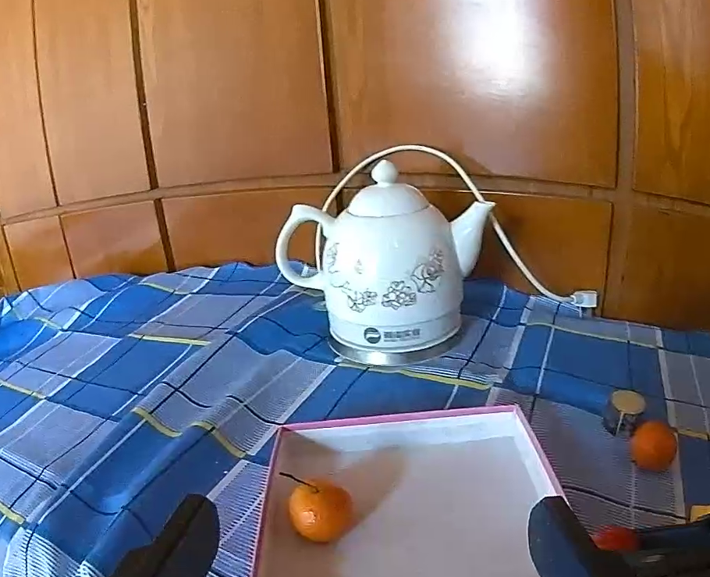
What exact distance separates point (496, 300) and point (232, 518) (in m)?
0.437

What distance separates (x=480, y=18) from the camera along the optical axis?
51.4 cm

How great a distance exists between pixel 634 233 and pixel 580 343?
0.171m

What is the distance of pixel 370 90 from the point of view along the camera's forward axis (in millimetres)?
610

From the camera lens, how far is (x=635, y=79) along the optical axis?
460mm

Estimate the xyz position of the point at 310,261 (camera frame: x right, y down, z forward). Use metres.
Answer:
(-0.071, -0.044, 0.761)

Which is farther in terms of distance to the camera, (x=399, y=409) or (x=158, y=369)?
(x=158, y=369)

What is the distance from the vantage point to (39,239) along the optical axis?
1071 millimetres

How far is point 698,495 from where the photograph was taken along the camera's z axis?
0.270 metres

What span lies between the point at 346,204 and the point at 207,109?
29.2 centimetres

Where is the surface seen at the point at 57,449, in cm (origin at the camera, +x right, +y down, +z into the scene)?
(-29.9, 14.6, 39.1)

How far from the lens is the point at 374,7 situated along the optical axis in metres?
0.562

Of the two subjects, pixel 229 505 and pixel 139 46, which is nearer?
pixel 229 505

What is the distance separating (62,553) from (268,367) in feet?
0.910

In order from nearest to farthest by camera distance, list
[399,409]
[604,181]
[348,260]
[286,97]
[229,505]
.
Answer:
[229,505]
[399,409]
[348,260]
[604,181]
[286,97]

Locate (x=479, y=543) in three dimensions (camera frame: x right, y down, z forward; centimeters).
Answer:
(7.8, 15.6, 26.0)

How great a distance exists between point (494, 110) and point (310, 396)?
0.404 metres

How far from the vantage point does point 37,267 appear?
1124 mm

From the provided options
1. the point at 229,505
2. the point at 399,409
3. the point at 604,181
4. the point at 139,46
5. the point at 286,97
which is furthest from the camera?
the point at 139,46

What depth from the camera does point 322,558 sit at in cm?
26.1

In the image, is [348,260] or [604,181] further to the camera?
[604,181]

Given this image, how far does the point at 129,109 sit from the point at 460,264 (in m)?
0.685

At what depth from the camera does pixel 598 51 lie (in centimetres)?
46.7
